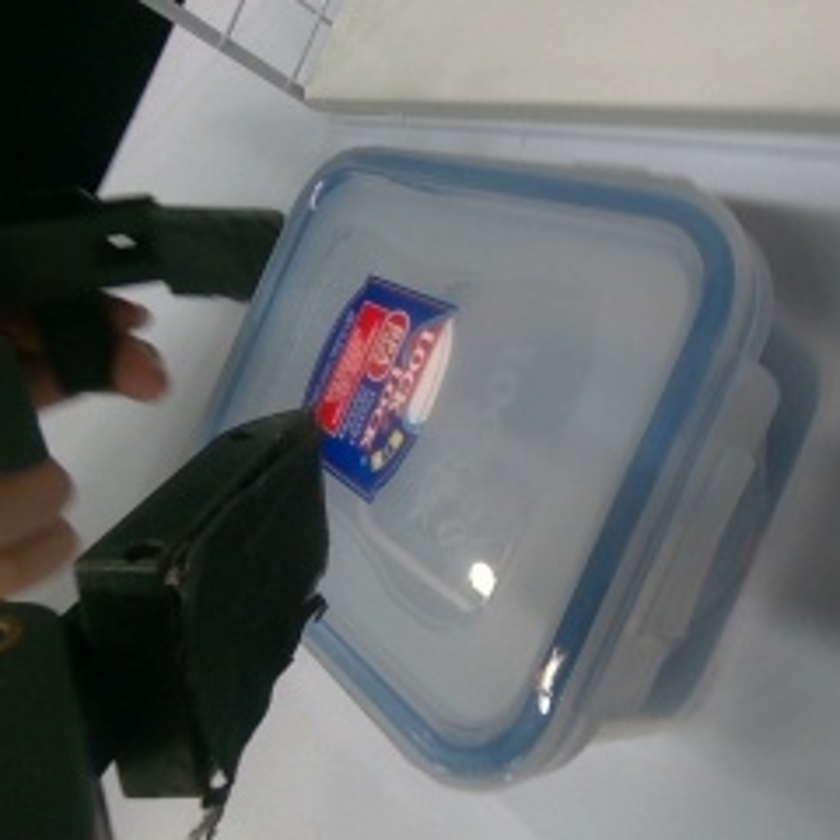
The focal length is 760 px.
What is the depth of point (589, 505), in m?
0.103
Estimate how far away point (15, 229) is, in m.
0.191
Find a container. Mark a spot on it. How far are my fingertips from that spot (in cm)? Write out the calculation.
Where the fingertips would meet: pixel (597, 463), depth ≈ 11.2 cm
Container: pixel (509, 313), depth ≈ 12.1 cm
Forward = object depth - fingertip depth = 12.1 - 11.2 = 0.9 cm
Right of the fingertips ≈ -1.3 cm
Down from the fingertips ≈ -2.3 cm
Straight-line distance = √(forward² + right² + down²) = √(0.9² + (-1.3)² + (-2.3)²) = 2.8 cm
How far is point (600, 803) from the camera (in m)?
0.144
